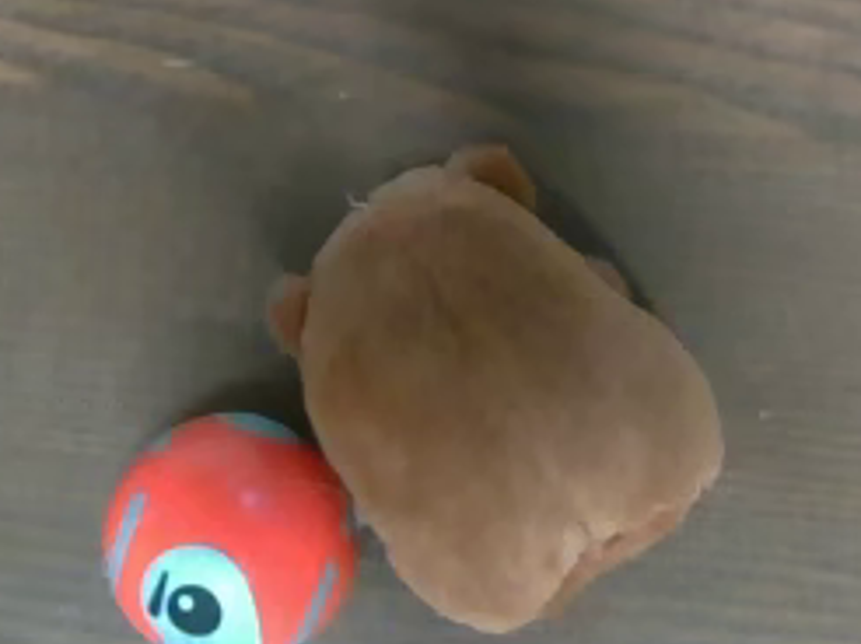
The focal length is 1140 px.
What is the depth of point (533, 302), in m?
0.232
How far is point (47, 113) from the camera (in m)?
0.322
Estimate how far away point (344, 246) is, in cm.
24.9
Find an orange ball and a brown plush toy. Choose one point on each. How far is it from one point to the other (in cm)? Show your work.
Orange ball: pixel (229, 544), depth ≈ 24.4 cm
Brown plush toy: pixel (509, 404), depth ≈ 22.6 cm
Gap in the image plane ≈ 6.7 cm
Depth gap = 24.4 - 22.6 = 1.8 cm
Distance = √(gap in the image plane² + depth gap²) = √(6.7² + 1.8²) = 6.9 cm
